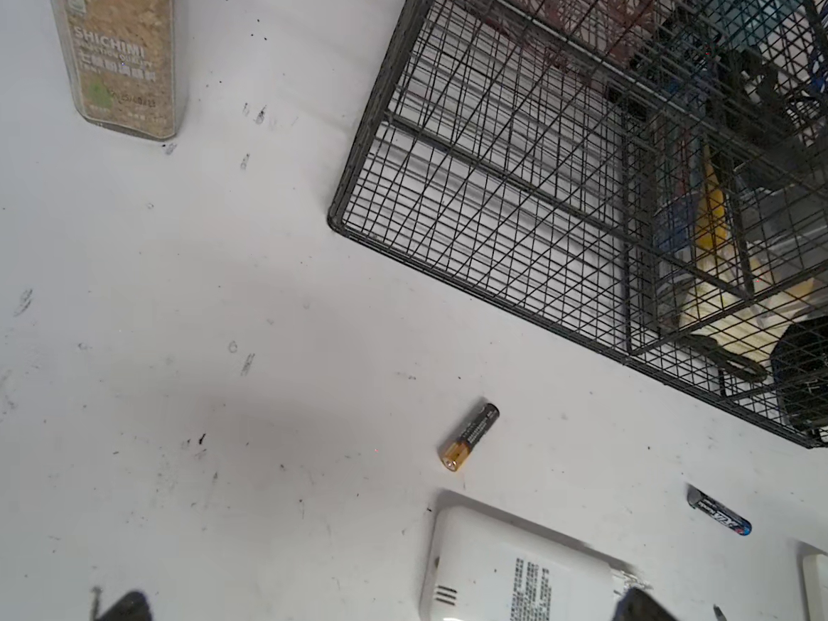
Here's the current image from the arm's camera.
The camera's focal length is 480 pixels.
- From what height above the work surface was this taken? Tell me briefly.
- The camera is at 230 mm.
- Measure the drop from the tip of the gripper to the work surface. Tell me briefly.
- The tips are 129 mm up.
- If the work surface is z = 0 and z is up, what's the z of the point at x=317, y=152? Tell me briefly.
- It's 0 mm up.
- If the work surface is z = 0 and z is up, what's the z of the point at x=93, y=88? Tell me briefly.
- It's 28 mm up.
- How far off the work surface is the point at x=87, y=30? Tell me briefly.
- It's 58 mm up.
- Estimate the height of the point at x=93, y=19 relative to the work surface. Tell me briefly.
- It's 64 mm up.
